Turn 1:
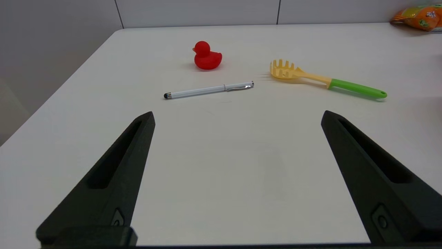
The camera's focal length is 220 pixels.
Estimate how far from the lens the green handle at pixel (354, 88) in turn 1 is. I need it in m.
Roughly 0.326 m.
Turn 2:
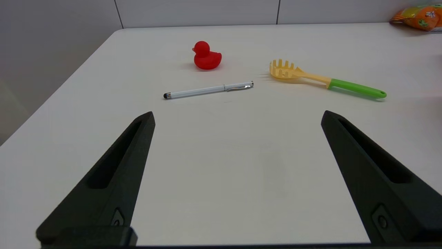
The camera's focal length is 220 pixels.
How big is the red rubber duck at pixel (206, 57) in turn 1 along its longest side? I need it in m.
Roughly 0.052 m.
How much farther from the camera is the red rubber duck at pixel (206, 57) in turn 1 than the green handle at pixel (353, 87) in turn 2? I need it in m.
0.064 m.
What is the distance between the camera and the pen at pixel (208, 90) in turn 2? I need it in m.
Roughly 0.342 m.
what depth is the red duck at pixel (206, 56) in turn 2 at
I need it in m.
Roughly 0.391 m.
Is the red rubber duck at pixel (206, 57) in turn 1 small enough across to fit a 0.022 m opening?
No.
